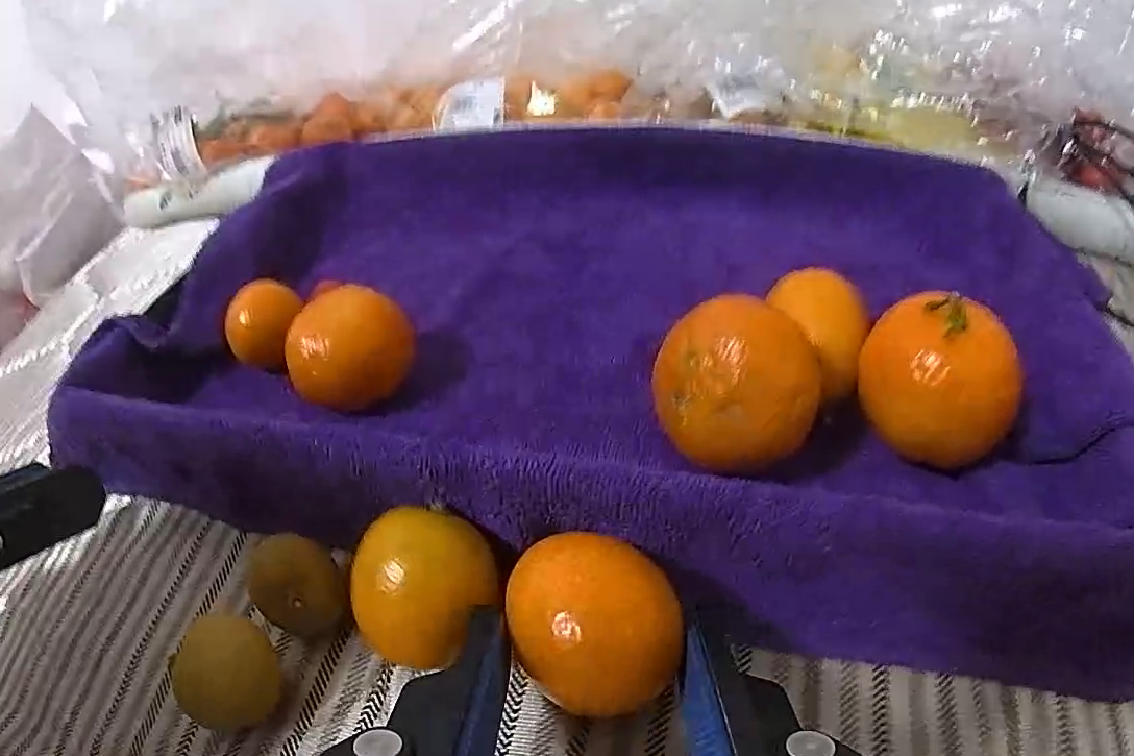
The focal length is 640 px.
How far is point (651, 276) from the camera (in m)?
0.229
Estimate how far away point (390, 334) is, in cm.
18.3
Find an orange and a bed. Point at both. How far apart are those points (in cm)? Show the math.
Orange: at (595, 624), depth: about 10.6 cm
Bed: at (947, 754), depth: about 11.1 cm
Gap across the image: about 8.2 cm
Depth gap = 11.1 - 10.6 = 0.5 cm
Total distance = sqrt(gap across the image^2 + depth gap^2) = sqrt(8.2^2 + 0.5^2) = 8.2 cm
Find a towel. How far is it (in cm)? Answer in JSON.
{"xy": [583, 243], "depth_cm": 25.1}
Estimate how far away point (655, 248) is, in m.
0.243
